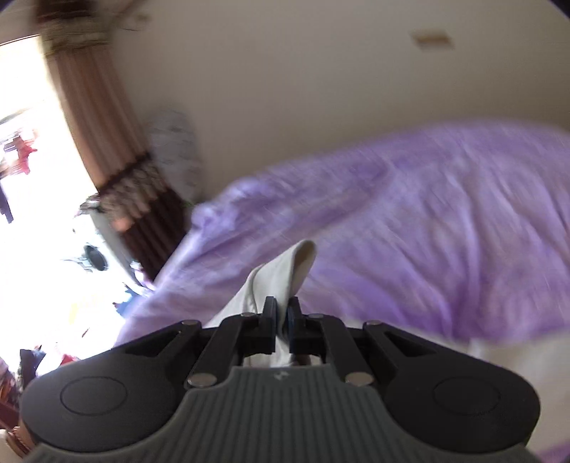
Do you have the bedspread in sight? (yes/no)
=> yes
